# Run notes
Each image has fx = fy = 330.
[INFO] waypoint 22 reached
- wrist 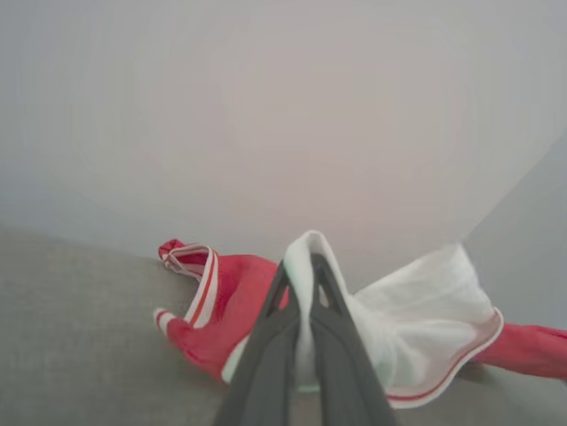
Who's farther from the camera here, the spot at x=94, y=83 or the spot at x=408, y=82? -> spot at x=408, y=82
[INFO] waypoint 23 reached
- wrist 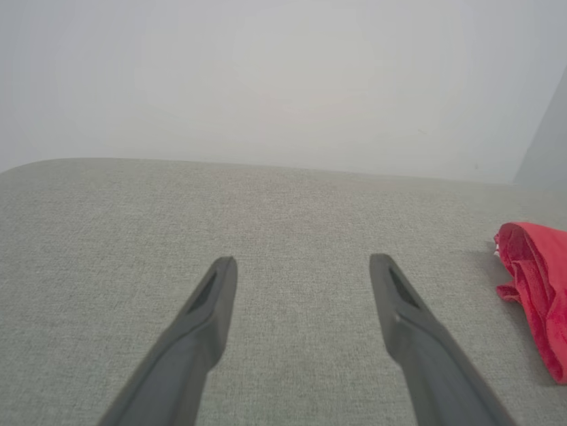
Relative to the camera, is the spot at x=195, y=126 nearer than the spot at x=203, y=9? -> No.
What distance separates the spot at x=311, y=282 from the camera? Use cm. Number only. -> 27.0
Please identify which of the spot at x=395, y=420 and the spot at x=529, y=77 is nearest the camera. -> spot at x=395, y=420
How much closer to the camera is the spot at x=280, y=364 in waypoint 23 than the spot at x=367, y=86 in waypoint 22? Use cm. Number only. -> 20.7
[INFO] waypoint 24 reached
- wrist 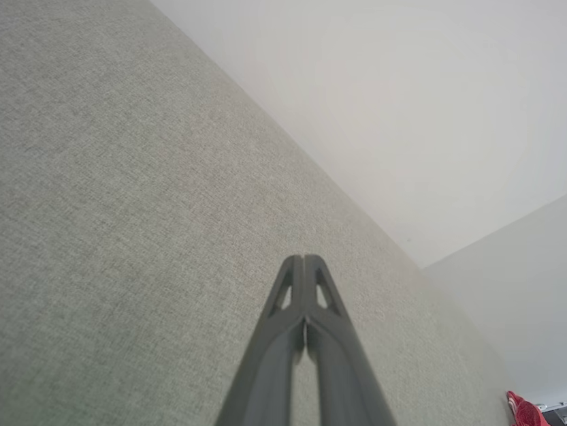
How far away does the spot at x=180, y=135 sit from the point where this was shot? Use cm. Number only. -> 27.1
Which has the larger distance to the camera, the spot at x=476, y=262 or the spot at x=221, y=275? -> spot at x=476, y=262
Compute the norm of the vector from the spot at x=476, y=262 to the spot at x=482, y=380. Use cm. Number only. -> 43.6
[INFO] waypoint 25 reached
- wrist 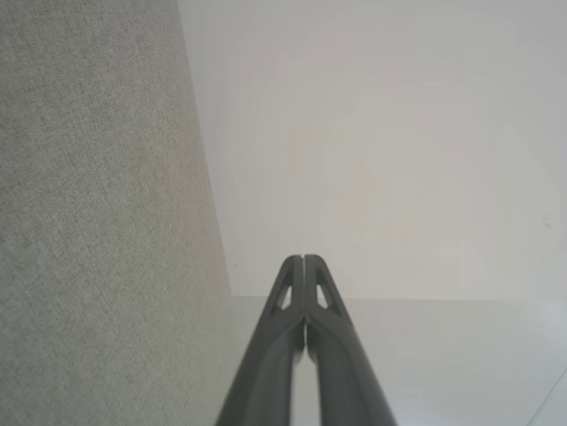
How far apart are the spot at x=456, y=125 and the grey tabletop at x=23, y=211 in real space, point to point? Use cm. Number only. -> 56.5
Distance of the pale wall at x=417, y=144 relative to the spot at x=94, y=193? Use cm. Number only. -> 49.6
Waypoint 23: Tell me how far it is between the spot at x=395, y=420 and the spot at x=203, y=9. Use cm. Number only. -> 63.2
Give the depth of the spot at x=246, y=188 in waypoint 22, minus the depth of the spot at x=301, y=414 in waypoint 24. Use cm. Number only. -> 26.3
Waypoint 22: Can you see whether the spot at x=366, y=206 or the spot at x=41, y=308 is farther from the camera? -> spot at x=366, y=206
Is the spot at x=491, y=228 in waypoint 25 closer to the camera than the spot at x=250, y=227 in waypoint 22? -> No.
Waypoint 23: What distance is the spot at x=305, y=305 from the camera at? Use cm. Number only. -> 25.2
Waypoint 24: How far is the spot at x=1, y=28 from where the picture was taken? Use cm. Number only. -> 21.5
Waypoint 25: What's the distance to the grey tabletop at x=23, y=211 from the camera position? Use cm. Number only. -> 15.8
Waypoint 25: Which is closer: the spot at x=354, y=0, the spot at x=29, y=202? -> spot at x=29, y=202
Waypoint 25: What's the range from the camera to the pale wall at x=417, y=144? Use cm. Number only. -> 55.2
